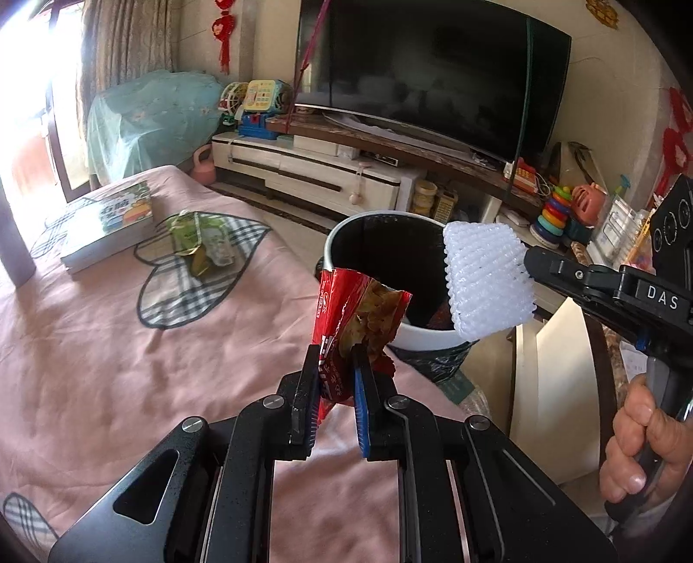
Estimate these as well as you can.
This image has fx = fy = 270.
The depth of the large TV at [433, 69] exceeds that of the pink cloth at [130, 347] by 584 mm.
From the viewpoint of this photo, the red snack wrapper at [360, 312] is 112 mm away.
Measured from the camera, the closer of the green crumpled packet at [199, 245] and the point at [422, 248] is the green crumpled packet at [199, 245].
Comparing the foam sleeve at [487, 277] with the book at [108, 225], the nearer to the camera is the foam sleeve.
From the lens, the TV cabinet at [329, 173] is about 1095 mm away.
The depth of the white-rimmed trash bin at [347, 230] is 318 mm.
The camera's distance to the point at [441, 465] comes out to 50 mm.
